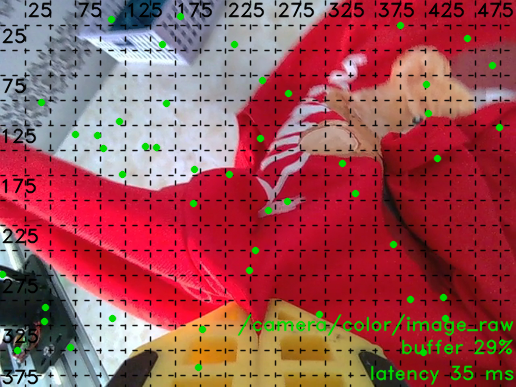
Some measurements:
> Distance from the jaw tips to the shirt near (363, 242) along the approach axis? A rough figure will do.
66 mm
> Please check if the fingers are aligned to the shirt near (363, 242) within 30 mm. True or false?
false
